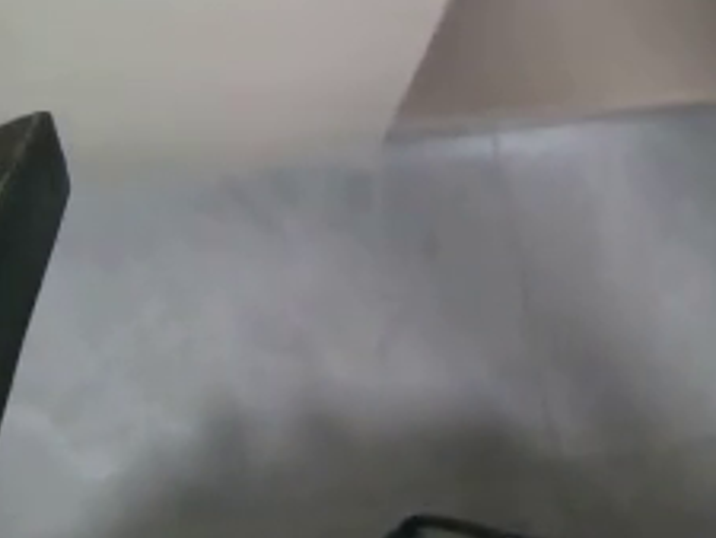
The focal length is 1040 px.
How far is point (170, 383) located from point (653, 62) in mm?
423

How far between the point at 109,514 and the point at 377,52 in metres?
0.395

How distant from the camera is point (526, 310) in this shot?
32.15 inches

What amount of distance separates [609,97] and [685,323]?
21.4 cm

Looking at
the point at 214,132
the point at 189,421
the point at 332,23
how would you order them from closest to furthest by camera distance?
1. the point at 332,23
2. the point at 214,132
3. the point at 189,421

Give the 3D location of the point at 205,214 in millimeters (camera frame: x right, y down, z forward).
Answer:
(-117, -43, 798)

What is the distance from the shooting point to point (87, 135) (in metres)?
0.582

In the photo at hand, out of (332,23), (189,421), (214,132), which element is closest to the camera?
(332,23)

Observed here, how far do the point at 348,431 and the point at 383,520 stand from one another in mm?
68

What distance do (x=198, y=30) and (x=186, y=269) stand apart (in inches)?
13.03

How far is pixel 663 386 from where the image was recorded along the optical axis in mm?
818

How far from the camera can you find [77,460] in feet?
2.458

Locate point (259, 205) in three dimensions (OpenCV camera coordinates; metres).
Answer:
(-0.076, -0.051, 0.806)

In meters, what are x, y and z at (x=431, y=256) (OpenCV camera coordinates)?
(0.058, -0.011, 0.816)

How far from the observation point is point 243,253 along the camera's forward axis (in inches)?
31.34

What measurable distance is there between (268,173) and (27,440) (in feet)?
0.869

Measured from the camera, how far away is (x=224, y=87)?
55.0 centimetres

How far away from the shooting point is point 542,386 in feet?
2.642

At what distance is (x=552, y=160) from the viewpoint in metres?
0.847

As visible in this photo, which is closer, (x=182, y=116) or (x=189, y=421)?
(x=182, y=116)

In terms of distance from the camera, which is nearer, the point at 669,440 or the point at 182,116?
the point at 182,116

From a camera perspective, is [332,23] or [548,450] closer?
[332,23]

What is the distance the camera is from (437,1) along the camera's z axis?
1.631ft
